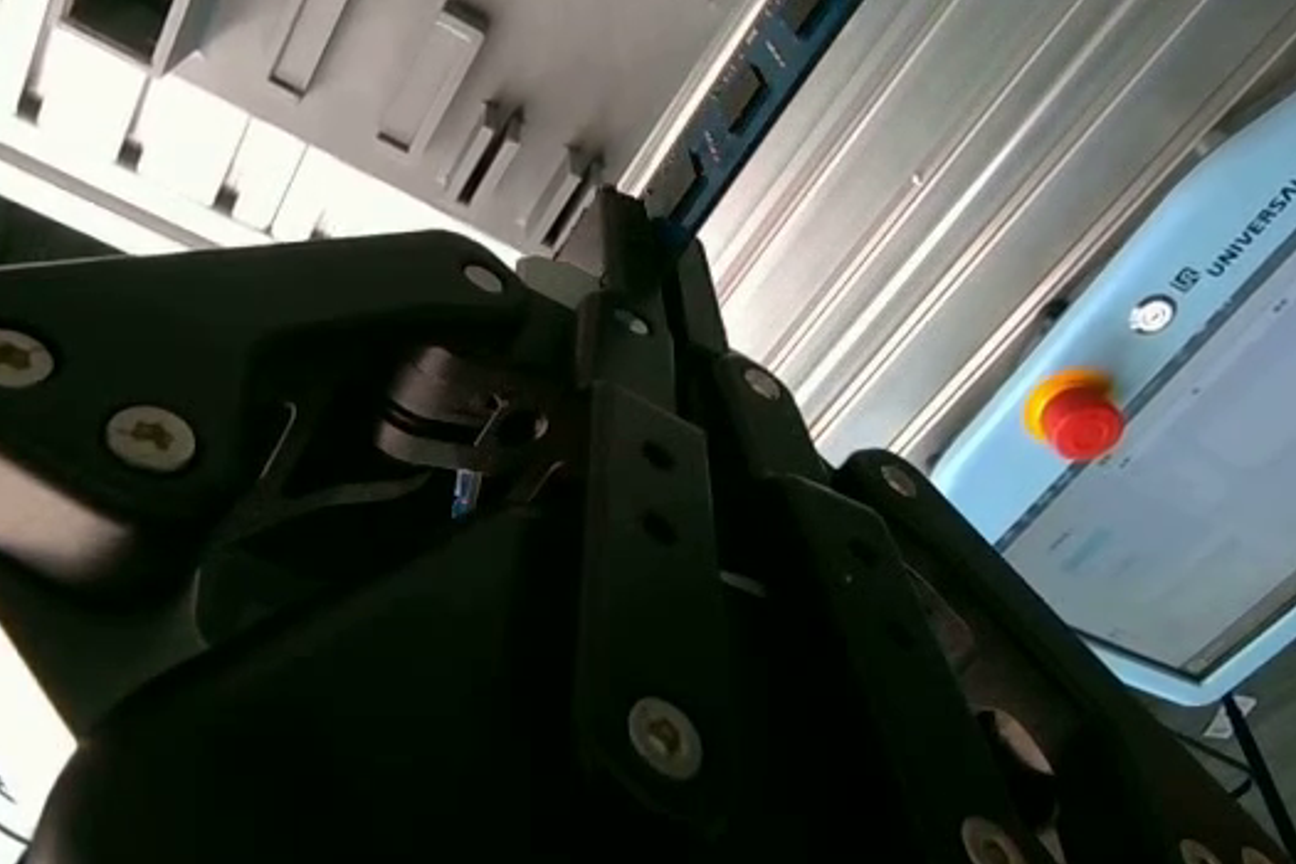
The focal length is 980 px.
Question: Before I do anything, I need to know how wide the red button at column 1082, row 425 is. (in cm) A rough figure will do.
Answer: My estimate is 3 centimeters.

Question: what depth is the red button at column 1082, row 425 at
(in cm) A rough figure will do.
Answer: I'd say 39 centimeters.

